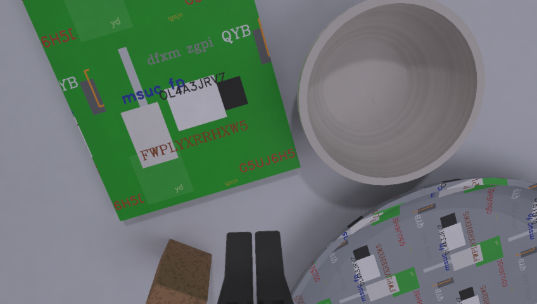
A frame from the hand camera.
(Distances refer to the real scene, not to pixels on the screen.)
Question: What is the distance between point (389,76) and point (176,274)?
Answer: 7.3in

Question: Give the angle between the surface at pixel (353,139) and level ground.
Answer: 54 deg

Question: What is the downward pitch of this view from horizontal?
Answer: 73 deg

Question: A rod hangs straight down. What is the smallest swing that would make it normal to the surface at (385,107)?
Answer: 0 deg

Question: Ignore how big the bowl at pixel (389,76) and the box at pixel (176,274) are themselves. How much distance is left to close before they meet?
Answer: 4.2in

